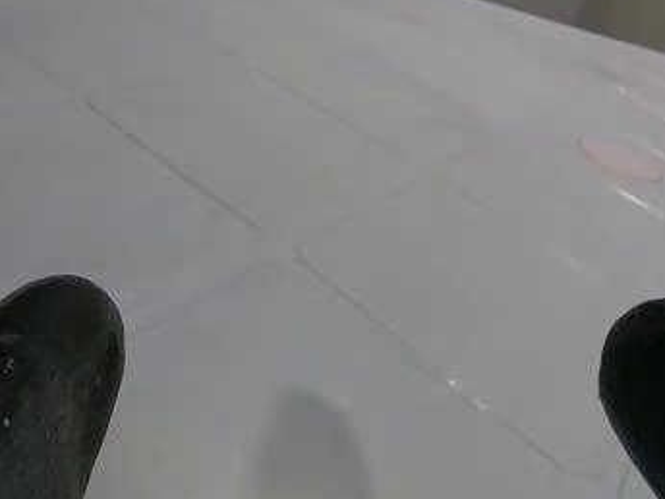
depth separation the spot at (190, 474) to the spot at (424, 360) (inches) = 2.3
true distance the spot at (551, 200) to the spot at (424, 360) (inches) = 6.6
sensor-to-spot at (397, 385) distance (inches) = 7.8
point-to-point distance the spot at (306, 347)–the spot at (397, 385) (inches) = 1.0
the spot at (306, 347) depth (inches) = 7.9
